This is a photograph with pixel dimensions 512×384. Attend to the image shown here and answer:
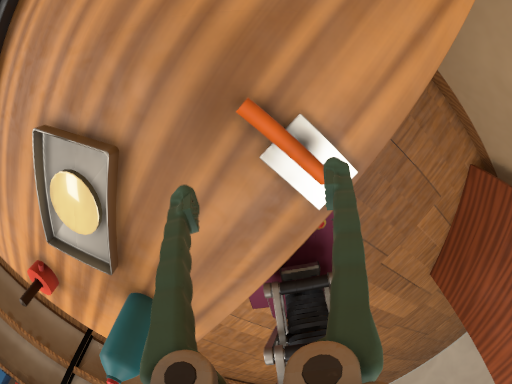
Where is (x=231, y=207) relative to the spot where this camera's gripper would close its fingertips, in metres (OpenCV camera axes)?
(-0.028, 0.021, 0.063)

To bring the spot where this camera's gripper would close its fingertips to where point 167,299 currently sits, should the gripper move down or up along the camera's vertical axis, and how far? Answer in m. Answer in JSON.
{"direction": "down", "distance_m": 0.044}

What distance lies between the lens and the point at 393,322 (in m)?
1.55

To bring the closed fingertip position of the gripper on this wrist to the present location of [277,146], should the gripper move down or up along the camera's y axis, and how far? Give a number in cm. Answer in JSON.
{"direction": "up", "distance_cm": 3.4}

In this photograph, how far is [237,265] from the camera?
270 mm

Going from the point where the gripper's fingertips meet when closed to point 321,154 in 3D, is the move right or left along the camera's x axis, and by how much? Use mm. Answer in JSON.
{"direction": "right", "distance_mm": 57}

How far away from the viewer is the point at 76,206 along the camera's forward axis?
8.91 inches

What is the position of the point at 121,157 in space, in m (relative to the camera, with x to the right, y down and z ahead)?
(-0.142, -0.036, 0.214)

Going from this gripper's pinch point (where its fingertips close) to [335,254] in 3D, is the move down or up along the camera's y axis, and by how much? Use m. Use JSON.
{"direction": "down", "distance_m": 0.028}

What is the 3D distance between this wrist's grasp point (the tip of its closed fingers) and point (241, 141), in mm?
56

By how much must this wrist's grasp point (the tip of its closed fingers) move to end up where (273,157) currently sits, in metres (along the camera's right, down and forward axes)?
(0.013, -0.026, 0.034)

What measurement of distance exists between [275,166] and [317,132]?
49 millimetres

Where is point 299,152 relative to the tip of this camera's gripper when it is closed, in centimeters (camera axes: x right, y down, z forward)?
(3.5, -2.9, 2.0)

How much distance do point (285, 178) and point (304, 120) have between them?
56mm

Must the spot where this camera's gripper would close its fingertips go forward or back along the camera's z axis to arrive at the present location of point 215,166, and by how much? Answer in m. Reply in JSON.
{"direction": "forward", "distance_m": 0.045}

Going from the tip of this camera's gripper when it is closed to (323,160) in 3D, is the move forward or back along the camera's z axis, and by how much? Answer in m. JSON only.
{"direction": "forward", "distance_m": 0.032}

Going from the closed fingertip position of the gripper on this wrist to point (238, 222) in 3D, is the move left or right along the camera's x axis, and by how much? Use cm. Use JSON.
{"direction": "left", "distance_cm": 2.1}

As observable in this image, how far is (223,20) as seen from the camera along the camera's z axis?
16.1 centimetres

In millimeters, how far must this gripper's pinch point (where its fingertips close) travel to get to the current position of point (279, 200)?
64

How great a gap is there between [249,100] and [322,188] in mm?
106
